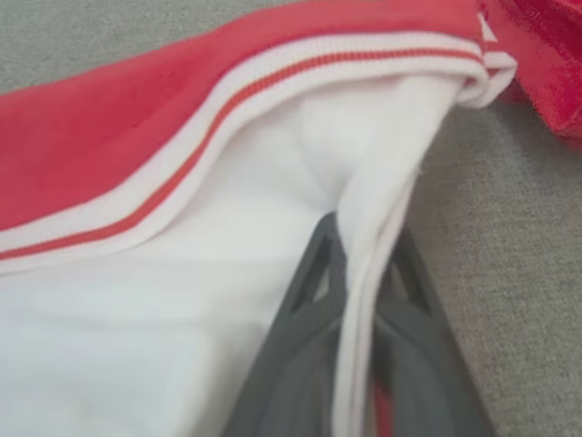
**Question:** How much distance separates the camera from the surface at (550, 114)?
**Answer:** 4.9 inches.

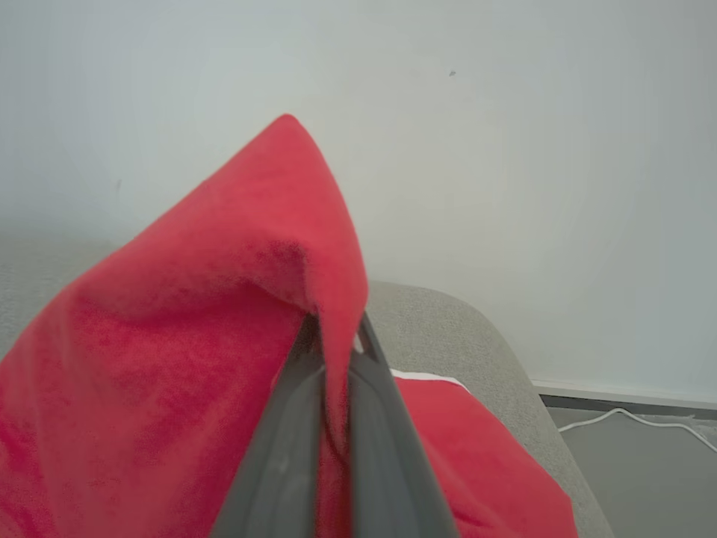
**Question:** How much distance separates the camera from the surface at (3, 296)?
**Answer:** 8.0 inches.

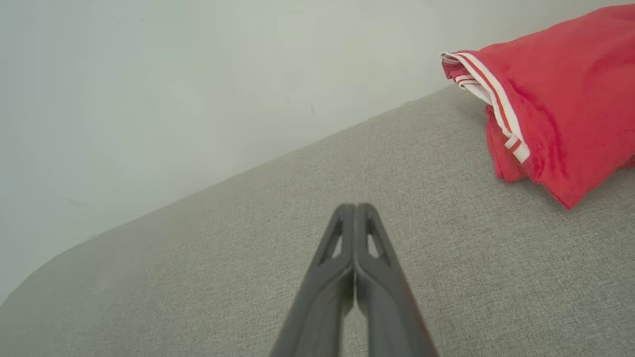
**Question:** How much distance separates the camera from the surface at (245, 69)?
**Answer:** 22.7 inches.

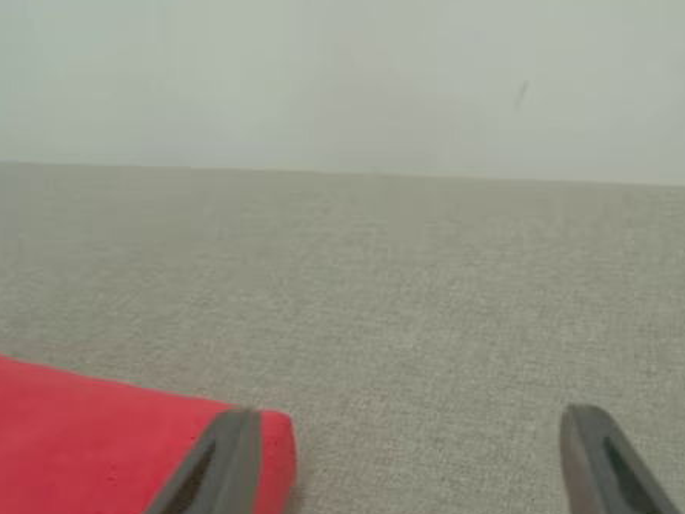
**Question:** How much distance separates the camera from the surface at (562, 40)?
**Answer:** 19.3 inches.

